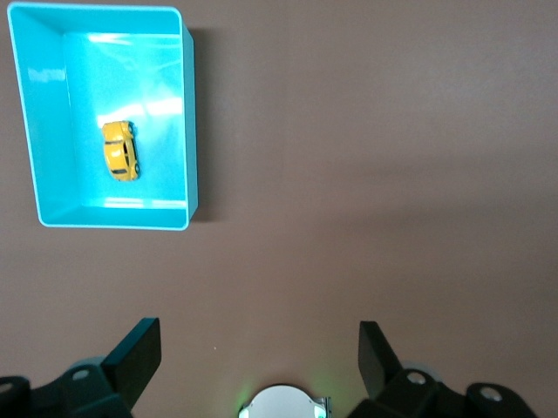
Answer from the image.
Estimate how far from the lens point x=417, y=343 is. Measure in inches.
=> around 27.7 in
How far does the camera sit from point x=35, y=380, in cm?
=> around 72.3 cm
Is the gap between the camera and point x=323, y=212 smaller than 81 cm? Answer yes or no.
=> yes
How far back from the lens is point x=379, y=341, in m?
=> around 0.129 m
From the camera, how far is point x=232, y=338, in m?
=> around 0.700 m
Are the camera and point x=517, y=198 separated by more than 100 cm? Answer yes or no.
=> no
